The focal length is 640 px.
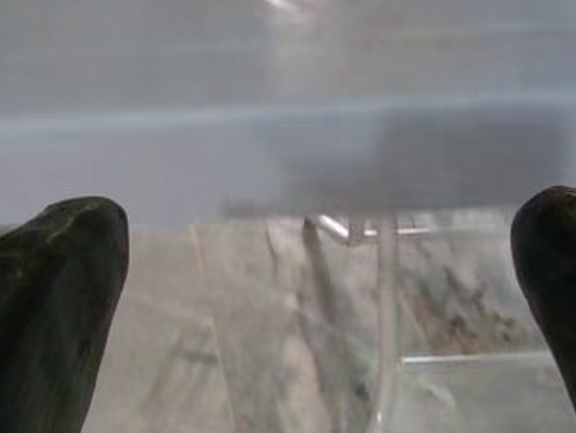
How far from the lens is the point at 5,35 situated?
8.79 inches

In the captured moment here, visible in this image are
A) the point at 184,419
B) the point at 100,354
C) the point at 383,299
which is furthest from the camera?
the point at 184,419

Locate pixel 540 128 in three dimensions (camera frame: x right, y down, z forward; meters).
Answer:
(0.067, -0.023, 0.168)

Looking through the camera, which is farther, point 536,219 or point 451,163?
point 451,163

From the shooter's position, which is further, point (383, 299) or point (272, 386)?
point (272, 386)

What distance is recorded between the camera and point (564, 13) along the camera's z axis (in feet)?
0.63

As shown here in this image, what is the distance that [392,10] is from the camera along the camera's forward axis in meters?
0.21

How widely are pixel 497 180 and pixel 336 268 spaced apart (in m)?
0.85

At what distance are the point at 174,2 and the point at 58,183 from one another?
8.3 cm

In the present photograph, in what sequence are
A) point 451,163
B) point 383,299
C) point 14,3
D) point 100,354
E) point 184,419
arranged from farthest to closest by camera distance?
point 184,419 → point 383,299 → point 14,3 → point 451,163 → point 100,354

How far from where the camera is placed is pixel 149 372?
0.94 meters

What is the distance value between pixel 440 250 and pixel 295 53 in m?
0.86

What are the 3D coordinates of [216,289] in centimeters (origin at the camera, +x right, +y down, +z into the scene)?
(-11.7, 12.0, 102.6)

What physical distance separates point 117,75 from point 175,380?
79.6 cm

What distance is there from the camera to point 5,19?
0.23 metres

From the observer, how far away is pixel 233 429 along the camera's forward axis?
870mm

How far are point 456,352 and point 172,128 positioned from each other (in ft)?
2.63

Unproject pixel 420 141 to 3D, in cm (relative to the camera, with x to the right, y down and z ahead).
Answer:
(3.6, -2.0, 17.2)

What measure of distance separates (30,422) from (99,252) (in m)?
0.03

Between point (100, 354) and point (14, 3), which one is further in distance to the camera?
point (14, 3)

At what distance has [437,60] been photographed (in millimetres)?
180

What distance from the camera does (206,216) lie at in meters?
0.19

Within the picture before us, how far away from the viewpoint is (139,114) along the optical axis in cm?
17.6
